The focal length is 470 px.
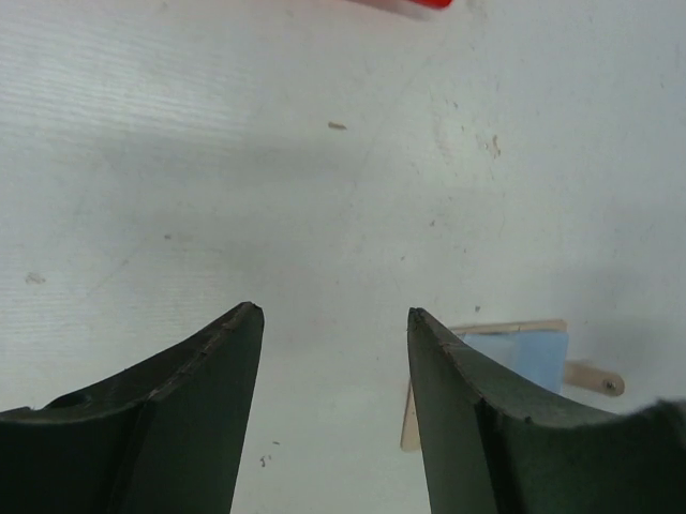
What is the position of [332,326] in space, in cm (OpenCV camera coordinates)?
(-0.7, 4.9, 32.9)

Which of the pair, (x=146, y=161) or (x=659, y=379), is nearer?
(x=146, y=161)

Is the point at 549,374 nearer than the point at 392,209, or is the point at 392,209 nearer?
the point at 392,209

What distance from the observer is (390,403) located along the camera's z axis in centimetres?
36.4

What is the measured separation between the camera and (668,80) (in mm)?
400

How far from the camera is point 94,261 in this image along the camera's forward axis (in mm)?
262

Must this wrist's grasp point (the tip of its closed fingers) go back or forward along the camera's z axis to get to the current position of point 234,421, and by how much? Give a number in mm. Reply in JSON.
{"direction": "back", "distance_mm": 33}

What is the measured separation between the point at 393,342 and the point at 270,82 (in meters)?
0.20

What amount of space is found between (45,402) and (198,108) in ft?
0.63

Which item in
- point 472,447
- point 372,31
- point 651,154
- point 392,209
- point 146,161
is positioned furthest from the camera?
point 651,154

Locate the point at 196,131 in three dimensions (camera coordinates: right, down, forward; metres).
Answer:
(-0.084, -0.072, 0.266)

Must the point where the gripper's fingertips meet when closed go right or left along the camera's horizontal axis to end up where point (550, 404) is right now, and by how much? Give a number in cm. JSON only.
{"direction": "right", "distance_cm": 3.6}

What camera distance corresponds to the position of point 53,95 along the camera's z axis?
23.7cm

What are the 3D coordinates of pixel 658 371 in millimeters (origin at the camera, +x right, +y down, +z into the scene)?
(343, 124, 493)

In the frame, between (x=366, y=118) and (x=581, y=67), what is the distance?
0.624 ft

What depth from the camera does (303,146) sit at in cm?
29.2

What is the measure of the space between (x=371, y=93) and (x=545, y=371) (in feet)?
0.95

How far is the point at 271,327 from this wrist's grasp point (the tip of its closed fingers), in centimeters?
17.0

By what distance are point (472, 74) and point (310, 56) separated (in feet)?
0.39

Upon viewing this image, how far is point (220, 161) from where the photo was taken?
275 millimetres

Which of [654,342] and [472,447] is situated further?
[654,342]

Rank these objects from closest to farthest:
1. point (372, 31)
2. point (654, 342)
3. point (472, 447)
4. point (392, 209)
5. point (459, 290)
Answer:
point (472, 447) < point (372, 31) < point (392, 209) < point (459, 290) < point (654, 342)

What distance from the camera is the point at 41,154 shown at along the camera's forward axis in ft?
0.79

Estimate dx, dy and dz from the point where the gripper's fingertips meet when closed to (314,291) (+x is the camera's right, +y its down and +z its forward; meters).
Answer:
(-0.016, 0.005, 0.168)

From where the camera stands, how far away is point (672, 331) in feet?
1.59

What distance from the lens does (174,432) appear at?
7.8 cm

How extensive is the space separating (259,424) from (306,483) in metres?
0.07
